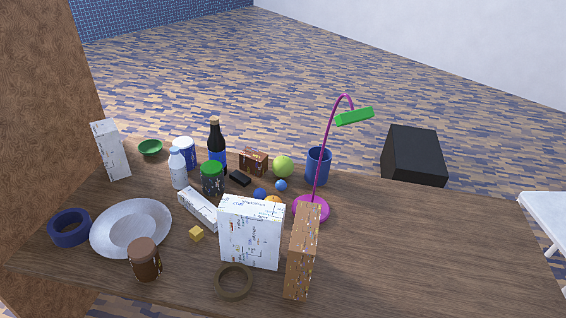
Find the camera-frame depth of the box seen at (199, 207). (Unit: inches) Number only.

39.9

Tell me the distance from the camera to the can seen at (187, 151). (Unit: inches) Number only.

44.8

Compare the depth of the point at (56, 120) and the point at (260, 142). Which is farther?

point at (260, 142)

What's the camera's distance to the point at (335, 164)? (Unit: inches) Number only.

89.7

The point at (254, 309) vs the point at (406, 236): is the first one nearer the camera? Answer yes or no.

Yes

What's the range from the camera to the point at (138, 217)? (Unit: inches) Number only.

40.1

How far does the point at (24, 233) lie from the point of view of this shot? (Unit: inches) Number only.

40.8

